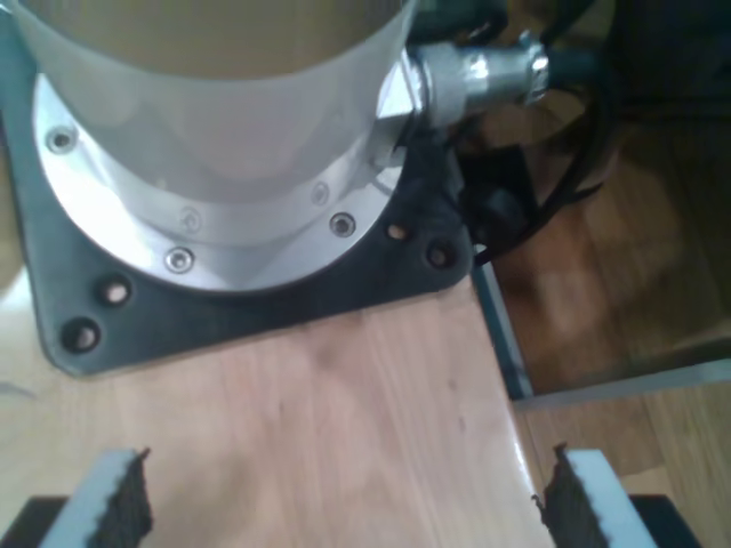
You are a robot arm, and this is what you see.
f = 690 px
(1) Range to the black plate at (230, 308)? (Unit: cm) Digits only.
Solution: 23.4
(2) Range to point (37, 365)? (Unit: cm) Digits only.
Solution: 22.3
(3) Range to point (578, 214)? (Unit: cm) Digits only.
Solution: 107.5
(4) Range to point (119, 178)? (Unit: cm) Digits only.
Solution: 20.3
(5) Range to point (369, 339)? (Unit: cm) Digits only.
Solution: 24.3
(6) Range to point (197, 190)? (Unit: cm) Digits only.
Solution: 18.3
